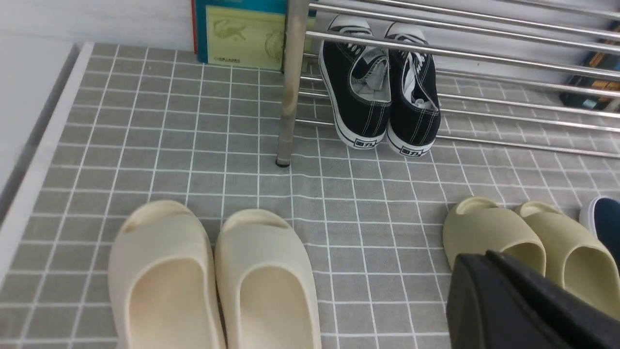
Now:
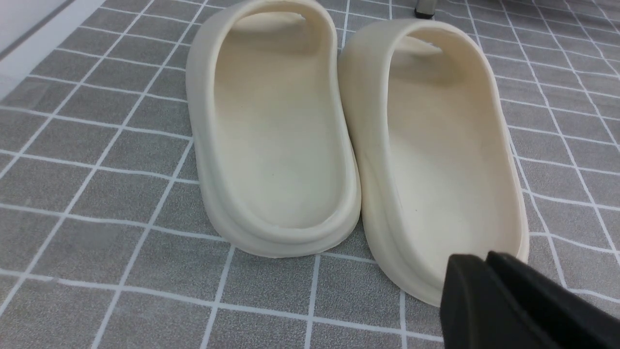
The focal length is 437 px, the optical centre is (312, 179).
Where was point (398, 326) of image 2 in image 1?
out of view
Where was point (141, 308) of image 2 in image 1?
out of view
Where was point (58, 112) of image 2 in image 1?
[25, 337]
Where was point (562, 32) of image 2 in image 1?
[386, 156]
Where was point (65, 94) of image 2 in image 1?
[24, 318]
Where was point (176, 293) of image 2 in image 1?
out of view
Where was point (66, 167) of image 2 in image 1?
out of view
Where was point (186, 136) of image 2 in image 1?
[114, 338]
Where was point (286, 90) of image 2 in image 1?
[179, 296]
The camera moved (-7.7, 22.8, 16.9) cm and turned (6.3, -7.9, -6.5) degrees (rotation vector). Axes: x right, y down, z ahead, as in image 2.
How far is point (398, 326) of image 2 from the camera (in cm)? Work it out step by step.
Match in image 1: out of view, so can't triangulate
Depth: about 22.1 cm
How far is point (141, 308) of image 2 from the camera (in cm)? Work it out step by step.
Match in image 1: out of view, so can't triangulate
Depth: about 21.1 cm
